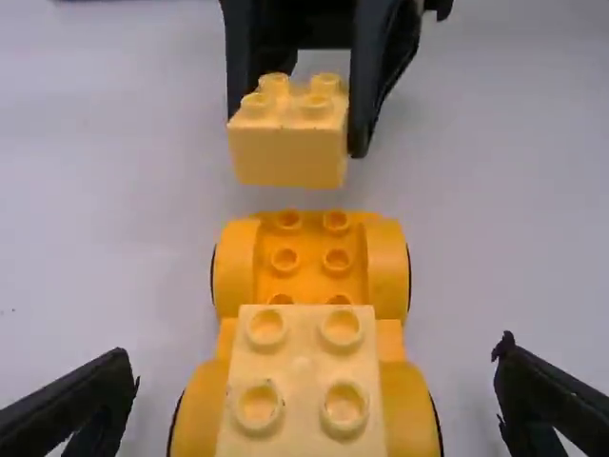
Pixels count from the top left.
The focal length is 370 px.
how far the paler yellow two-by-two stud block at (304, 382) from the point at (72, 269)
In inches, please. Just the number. 4.5
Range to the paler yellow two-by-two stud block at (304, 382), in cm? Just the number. 7.6
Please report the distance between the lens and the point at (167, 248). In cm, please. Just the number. 14.9
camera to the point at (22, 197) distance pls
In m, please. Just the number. 0.170
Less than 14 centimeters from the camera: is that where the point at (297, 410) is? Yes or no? yes
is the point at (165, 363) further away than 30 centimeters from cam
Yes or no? no
